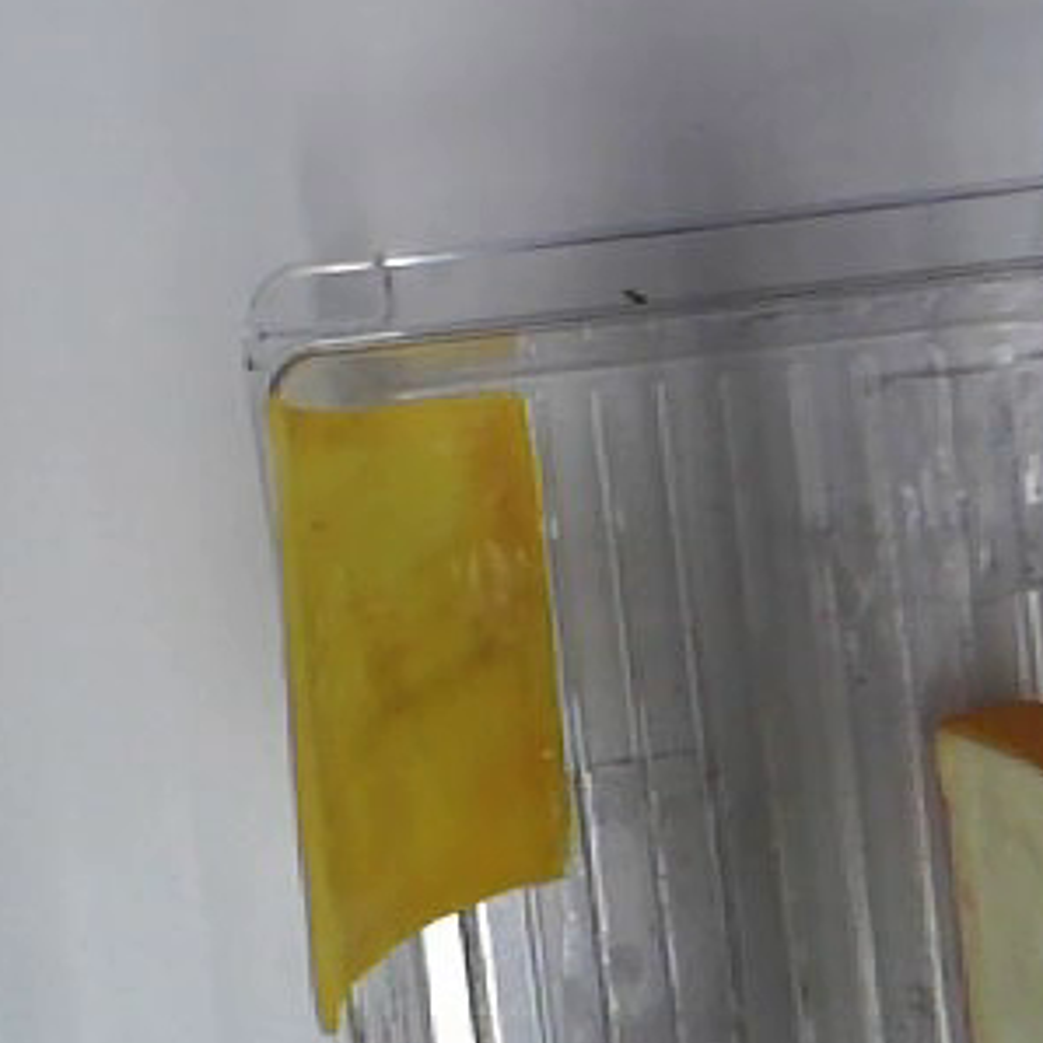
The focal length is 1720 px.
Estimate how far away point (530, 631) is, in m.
0.28
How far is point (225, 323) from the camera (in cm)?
28.4
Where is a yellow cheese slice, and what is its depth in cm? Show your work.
Pixel: (421, 666)
Opposite edges: (404, 405), (441, 914)
Apparent span = √((441 - 404)² + (914 - 405)²) = 510 px
True span ≈ 8.0 cm
Depth = focal length · true span / apparent span = 1720 · 8.0 / 510 = 27.0 cm
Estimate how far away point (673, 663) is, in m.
0.29
